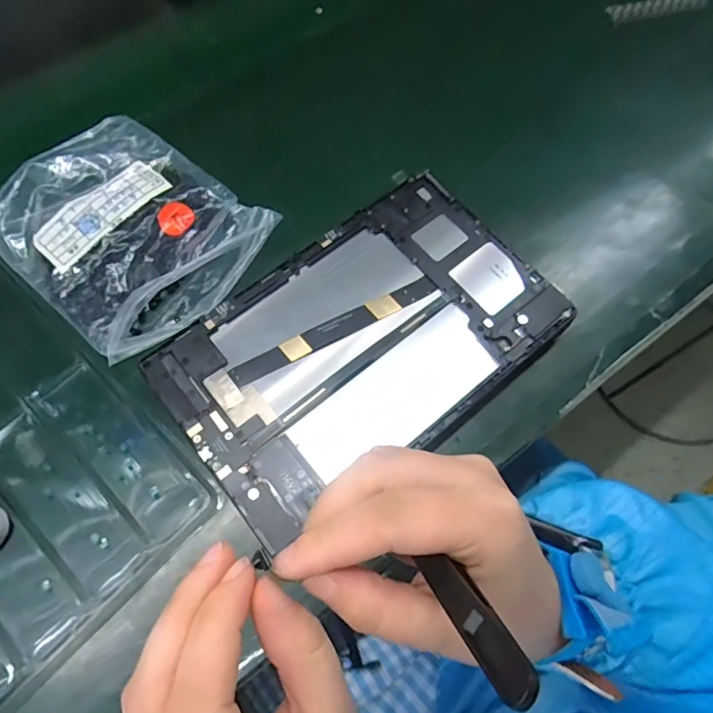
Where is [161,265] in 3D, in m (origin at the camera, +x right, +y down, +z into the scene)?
(-0.138, -0.064, 0.350)

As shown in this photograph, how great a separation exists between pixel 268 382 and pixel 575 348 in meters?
0.21

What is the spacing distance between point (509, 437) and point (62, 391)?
0.29 m

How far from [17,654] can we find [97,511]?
7.9 cm

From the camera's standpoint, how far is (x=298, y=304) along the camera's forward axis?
1.048 ft

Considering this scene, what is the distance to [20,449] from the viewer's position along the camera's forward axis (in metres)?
0.30

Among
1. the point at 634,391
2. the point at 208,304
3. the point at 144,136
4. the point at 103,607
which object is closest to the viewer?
the point at 103,607

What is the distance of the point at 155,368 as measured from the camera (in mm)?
301

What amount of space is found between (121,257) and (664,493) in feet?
3.60

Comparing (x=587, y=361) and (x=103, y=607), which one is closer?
(x=103, y=607)

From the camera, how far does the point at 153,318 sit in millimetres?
343

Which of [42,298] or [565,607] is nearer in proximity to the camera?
[565,607]

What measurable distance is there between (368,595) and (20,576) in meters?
0.23

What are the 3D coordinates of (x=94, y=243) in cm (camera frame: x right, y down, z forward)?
(-18.1, -7.8, 34.4)

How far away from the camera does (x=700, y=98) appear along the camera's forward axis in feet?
2.06

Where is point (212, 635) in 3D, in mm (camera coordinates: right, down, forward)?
(-38, 74, 132)

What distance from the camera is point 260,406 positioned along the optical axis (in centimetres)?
29.4

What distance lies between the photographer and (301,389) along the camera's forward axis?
11.65 inches

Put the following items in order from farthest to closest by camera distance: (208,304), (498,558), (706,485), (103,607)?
1. (706,485)
2. (208,304)
3. (103,607)
4. (498,558)

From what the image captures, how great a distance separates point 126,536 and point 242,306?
0.500 feet

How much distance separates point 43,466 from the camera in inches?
11.92

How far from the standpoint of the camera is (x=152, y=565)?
0.28 m
